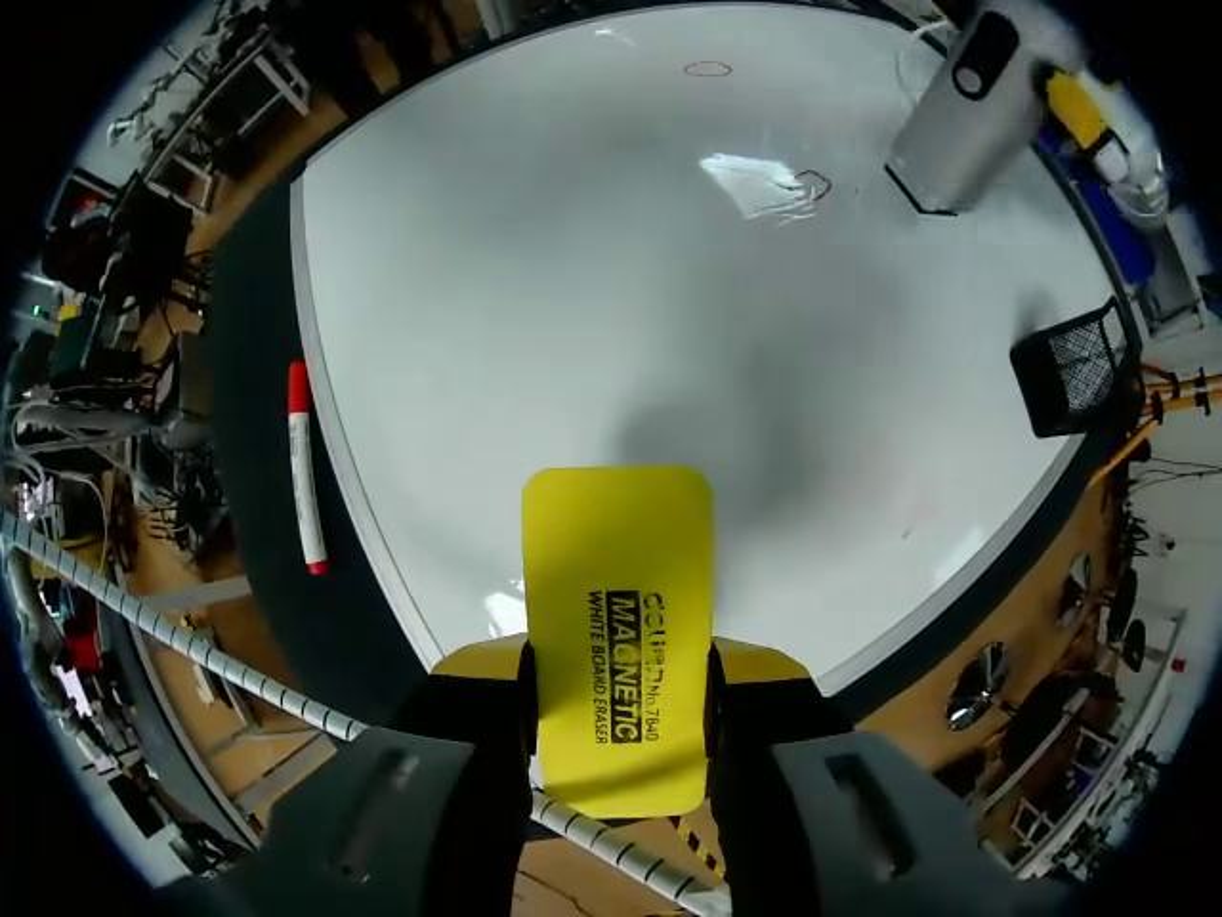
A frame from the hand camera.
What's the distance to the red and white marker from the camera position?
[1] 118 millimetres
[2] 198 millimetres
2
